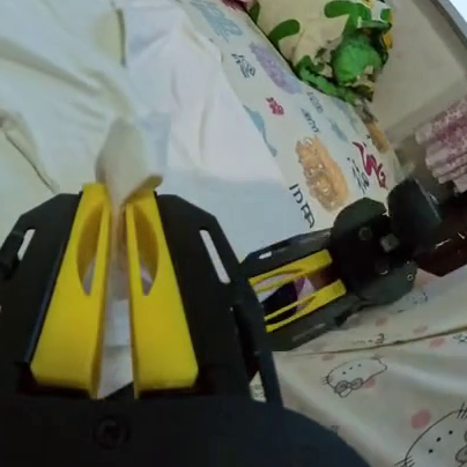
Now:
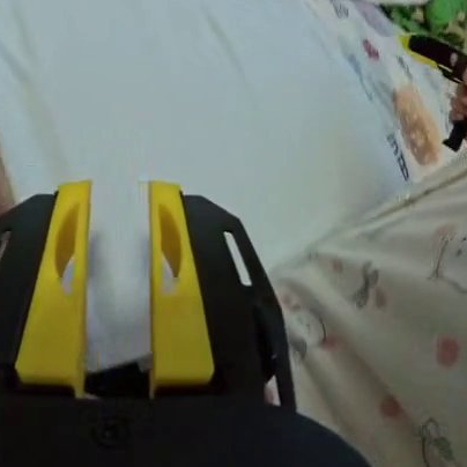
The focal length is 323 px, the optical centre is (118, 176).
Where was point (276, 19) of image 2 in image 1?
[183, 81]
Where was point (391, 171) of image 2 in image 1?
[296, 219]
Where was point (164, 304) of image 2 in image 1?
moved
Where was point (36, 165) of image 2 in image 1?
out of view
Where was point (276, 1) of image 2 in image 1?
[185, 64]
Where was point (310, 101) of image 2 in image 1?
[212, 158]
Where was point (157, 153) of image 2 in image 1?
hidden
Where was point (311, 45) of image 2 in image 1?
[216, 105]
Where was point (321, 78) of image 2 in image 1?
[224, 135]
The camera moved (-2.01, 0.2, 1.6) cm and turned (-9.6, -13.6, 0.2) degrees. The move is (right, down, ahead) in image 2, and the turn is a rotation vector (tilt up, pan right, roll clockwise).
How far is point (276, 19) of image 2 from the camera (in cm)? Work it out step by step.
In image 1: (183, 81)
Lens distortion: too large to triangulate
Estimated depth ≈ 41.8 cm
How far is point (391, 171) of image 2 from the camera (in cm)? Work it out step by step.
In image 1: (296, 219)
Lens distortion: too large to triangulate
Estimated depth ≈ 38.8 cm
